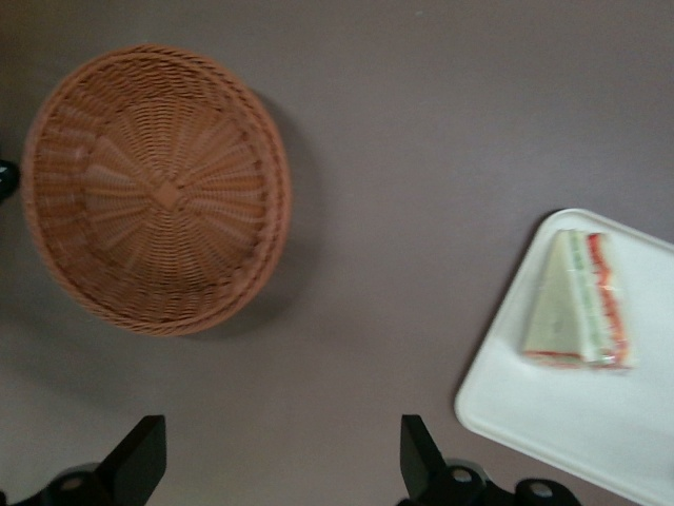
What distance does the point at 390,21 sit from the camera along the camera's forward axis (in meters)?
0.427

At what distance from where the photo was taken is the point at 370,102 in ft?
1.434

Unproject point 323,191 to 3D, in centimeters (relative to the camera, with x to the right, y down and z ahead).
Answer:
(-1.8, -7.4, 45.1)

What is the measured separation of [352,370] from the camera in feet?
1.531

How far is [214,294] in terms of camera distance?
0.446 meters

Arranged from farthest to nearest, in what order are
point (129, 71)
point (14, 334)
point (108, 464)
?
point (14, 334), point (129, 71), point (108, 464)

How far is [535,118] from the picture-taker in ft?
1.379

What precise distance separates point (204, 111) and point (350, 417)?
38.0 centimetres

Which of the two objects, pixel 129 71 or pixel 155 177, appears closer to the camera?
pixel 129 71

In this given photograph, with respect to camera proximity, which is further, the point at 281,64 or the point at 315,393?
the point at 315,393

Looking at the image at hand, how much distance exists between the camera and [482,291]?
44.3cm

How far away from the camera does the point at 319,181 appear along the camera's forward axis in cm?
45.0

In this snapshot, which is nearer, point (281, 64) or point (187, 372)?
point (281, 64)

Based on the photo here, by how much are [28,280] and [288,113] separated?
38.1 cm

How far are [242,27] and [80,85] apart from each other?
179 mm

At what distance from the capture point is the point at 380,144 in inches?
17.32

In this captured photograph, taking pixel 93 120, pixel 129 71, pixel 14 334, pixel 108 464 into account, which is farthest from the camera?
pixel 14 334

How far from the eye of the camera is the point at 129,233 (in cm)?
47.0

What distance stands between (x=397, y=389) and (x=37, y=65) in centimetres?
56.1

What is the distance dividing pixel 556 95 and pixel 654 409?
1.140 ft

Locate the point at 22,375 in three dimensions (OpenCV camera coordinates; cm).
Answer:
(-40.2, 14.8, 51.5)

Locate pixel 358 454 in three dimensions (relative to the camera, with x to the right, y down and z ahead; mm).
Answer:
(22, 229, 475)

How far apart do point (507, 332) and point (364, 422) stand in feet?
0.621
